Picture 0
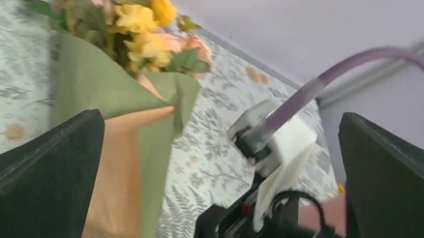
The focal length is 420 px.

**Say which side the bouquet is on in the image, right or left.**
left

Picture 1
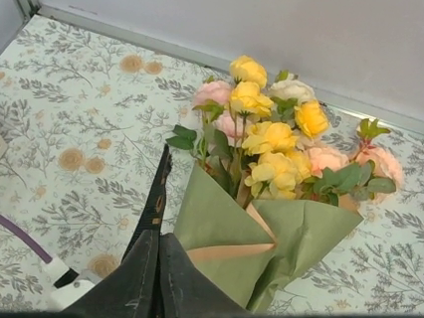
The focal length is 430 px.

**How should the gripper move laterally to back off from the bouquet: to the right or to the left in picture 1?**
left

